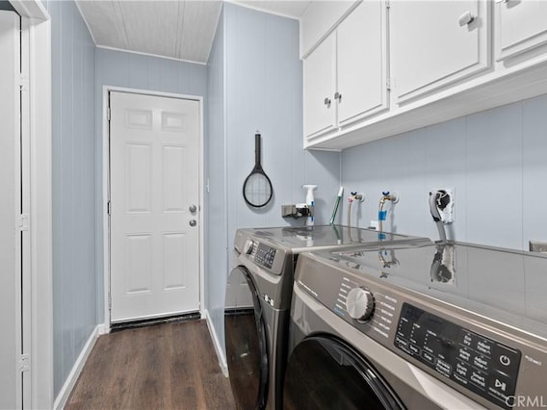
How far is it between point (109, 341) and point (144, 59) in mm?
2424

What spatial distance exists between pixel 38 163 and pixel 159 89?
4.78 ft

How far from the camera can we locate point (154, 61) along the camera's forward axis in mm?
2418

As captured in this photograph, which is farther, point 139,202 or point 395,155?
point 139,202

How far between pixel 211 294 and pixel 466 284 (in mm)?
2042

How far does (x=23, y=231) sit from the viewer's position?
1.23 metres

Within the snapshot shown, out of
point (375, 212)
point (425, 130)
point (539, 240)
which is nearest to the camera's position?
point (539, 240)

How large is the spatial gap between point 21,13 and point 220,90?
1.02 m

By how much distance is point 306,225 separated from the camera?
6.02 ft

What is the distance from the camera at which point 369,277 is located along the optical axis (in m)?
0.60

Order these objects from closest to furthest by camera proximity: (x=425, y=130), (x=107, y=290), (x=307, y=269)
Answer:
(x=307, y=269) → (x=425, y=130) → (x=107, y=290)

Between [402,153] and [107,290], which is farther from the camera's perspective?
[107,290]

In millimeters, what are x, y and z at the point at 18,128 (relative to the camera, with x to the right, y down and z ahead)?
(-1189, -357, 1218)

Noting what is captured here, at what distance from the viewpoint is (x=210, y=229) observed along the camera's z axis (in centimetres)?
234

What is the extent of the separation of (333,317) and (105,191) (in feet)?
7.59

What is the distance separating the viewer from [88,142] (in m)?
2.03

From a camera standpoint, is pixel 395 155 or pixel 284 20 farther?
pixel 284 20

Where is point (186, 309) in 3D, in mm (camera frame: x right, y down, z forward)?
(-846, 1009, 2592)

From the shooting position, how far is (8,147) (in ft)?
3.88

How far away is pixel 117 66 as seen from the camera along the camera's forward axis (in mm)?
2305

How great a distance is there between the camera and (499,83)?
33.0 inches

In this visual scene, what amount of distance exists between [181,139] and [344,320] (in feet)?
7.75

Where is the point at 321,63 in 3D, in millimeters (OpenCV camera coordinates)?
(277, -837, 1619)
